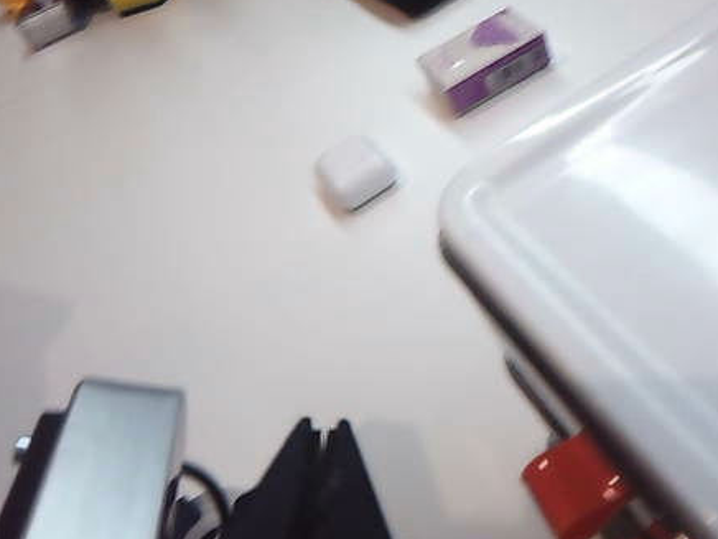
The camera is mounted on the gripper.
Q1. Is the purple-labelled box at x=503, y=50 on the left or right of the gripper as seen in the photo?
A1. right

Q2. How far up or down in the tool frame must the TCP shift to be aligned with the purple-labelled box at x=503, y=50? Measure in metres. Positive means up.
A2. -0.106

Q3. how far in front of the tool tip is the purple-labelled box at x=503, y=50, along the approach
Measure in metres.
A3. 0.376

